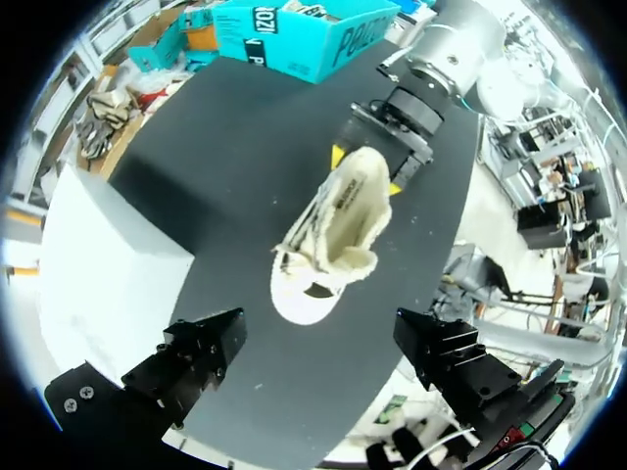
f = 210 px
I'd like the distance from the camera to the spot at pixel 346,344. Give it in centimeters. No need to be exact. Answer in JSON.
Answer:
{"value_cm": 30}
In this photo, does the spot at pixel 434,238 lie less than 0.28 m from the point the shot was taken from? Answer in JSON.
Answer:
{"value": false}
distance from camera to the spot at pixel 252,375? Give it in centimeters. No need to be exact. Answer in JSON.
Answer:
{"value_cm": 27}
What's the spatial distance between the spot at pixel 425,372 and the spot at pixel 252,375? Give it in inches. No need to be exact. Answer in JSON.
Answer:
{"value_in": 12}
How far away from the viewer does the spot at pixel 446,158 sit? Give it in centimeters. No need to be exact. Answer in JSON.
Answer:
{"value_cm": 38}
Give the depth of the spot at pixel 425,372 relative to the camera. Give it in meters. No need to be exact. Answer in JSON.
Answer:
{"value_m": 0.07}
